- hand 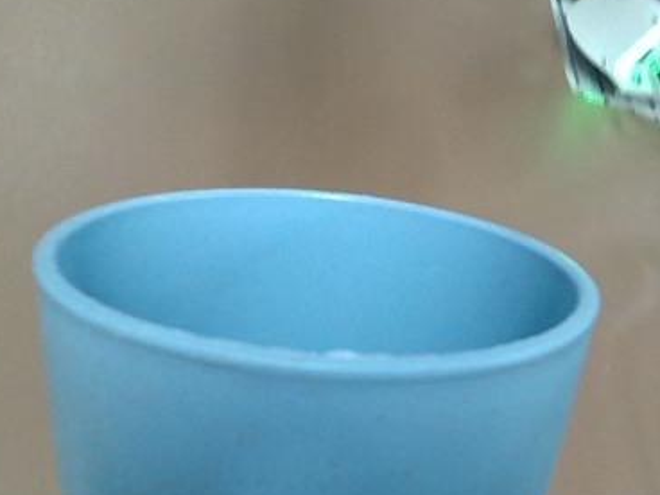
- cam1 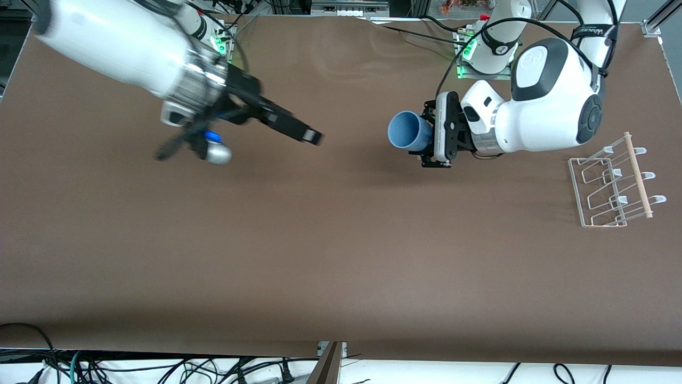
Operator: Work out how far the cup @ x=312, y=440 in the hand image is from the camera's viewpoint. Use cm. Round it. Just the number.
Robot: 7
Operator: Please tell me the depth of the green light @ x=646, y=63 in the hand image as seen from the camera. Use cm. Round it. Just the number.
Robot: 88
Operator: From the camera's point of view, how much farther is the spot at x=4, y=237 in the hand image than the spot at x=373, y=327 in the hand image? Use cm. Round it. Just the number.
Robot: 37
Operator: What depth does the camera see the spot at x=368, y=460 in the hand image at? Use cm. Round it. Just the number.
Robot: 7
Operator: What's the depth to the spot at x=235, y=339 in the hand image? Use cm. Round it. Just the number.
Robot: 14
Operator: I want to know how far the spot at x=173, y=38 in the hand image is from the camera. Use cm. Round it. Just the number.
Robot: 67
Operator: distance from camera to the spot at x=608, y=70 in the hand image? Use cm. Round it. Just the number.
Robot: 89
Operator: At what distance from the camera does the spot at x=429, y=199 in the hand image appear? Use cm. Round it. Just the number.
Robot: 68
